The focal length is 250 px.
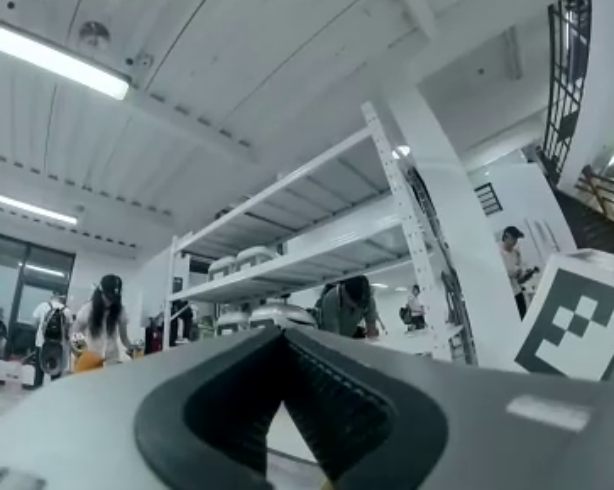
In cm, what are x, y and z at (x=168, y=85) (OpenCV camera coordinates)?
(-106.4, -122.5, 156.4)

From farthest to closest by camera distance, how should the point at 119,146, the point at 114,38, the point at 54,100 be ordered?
the point at 119,146 → the point at 54,100 → the point at 114,38

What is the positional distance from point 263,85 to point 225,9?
66.6 cm

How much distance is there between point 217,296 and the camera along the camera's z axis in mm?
1866

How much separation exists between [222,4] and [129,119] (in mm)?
1357

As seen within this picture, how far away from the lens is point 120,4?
35.25 inches

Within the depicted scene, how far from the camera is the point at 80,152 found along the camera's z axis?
2.021 m

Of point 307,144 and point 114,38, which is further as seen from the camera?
point 307,144

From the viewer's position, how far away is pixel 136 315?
14.279 ft

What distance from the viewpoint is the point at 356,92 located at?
193.9 cm

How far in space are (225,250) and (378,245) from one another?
1.463 metres

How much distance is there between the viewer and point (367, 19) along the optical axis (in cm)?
133.2

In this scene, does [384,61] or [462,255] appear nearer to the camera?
[462,255]

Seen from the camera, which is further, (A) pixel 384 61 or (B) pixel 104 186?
(B) pixel 104 186

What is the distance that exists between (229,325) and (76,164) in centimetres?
261.2

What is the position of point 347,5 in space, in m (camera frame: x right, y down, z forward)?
(0.309, -1.518, 1.228)

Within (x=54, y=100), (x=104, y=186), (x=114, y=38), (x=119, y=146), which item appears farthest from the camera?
(x=104, y=186)

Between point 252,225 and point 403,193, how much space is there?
1132 mm

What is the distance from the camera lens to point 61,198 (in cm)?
256.2

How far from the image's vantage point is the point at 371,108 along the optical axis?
3.333 ft

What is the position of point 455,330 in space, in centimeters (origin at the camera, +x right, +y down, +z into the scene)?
(58.0, 34.3, 94.1)

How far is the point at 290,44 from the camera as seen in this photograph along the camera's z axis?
4.760 ft

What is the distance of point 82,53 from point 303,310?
237.8 centimetres
